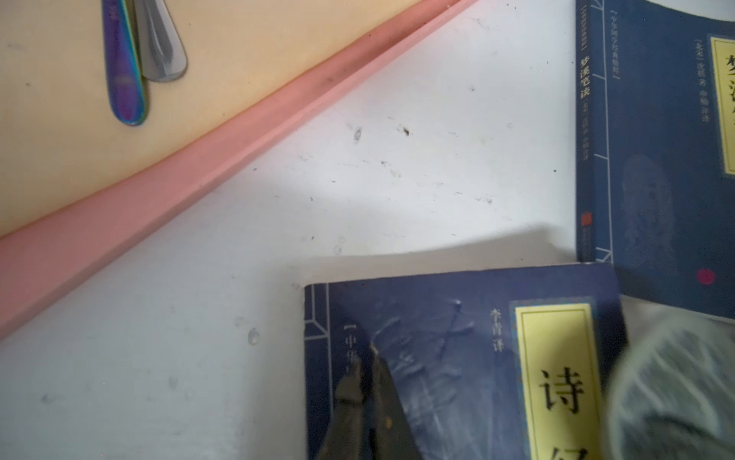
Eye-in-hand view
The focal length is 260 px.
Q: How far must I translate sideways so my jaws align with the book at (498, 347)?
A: right 5 centimetres
